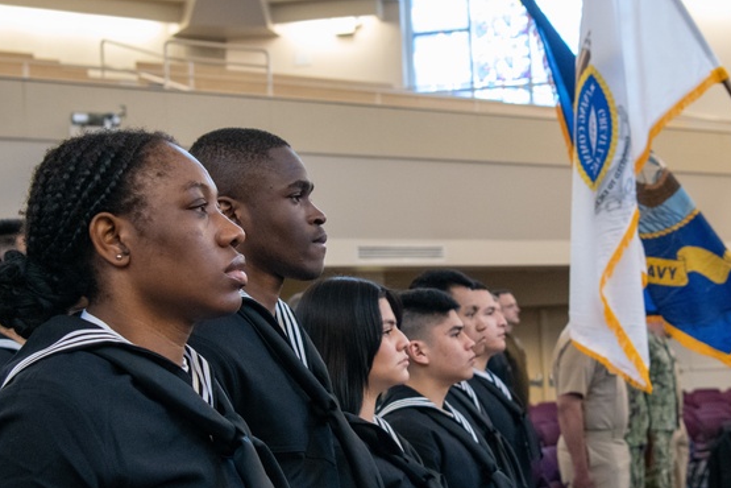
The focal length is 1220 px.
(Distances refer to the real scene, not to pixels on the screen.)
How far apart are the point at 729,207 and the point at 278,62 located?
7.41 m

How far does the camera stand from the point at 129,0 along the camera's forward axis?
18484 mm

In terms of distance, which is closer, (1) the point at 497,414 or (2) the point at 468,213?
(1) the point at 497,414

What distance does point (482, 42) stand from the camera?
1912 centimetres

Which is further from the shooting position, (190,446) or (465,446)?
(465,446)

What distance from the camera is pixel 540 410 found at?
31.8 feet

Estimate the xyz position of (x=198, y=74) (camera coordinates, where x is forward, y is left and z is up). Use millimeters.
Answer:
(15417, 2056, 2091)

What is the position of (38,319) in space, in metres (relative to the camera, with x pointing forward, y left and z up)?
(1.58, 0.41, -0.10)

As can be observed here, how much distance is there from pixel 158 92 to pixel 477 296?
9.55m

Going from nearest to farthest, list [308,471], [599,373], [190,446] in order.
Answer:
[190,446] < [308,471] < [599,373]

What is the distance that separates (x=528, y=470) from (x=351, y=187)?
9.52m

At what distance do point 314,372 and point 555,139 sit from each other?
1317 cm

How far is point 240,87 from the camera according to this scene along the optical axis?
49.7 feet

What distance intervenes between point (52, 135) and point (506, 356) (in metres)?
7.48

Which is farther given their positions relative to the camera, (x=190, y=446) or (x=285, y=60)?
(x=285, y=60)

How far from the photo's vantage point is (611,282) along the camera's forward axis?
464cm

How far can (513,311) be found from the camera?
6202mm

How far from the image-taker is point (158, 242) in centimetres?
154

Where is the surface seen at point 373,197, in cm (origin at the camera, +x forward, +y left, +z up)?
(1399, -10, 53)

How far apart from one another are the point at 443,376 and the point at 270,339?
4.34ft

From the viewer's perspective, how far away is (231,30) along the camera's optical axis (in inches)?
750

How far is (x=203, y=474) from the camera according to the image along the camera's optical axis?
142 cm

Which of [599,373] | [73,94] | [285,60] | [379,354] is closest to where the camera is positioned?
[379,354]
